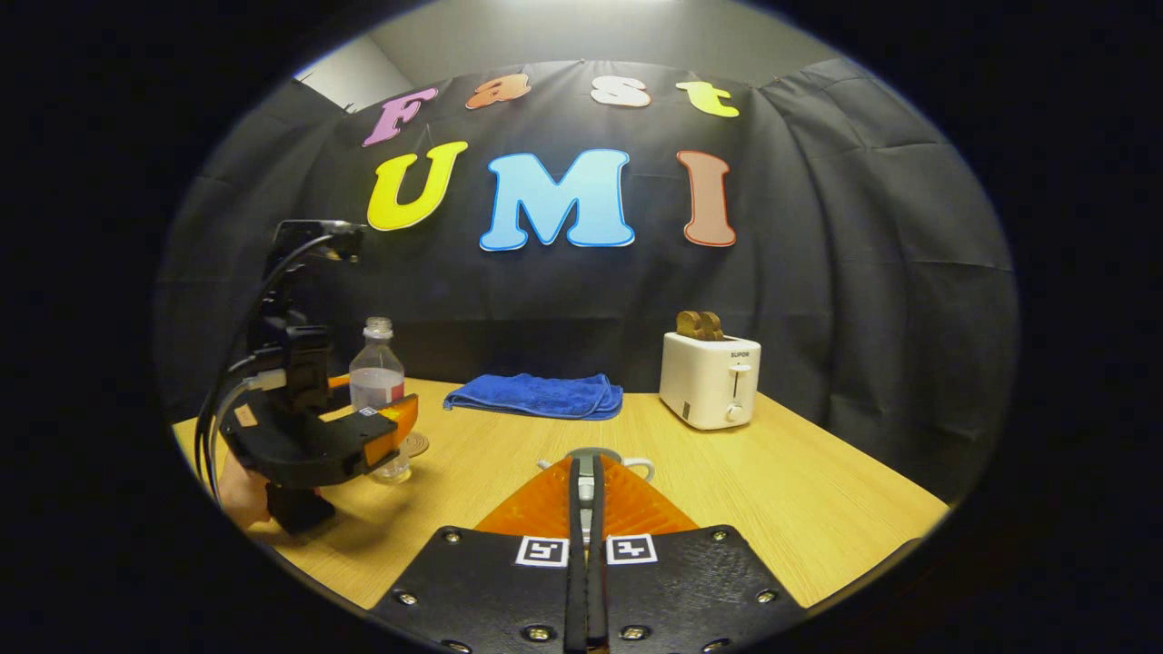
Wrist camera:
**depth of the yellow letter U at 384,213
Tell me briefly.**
577 mm or so.

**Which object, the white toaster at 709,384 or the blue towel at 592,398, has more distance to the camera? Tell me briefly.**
The blue towel is further away.

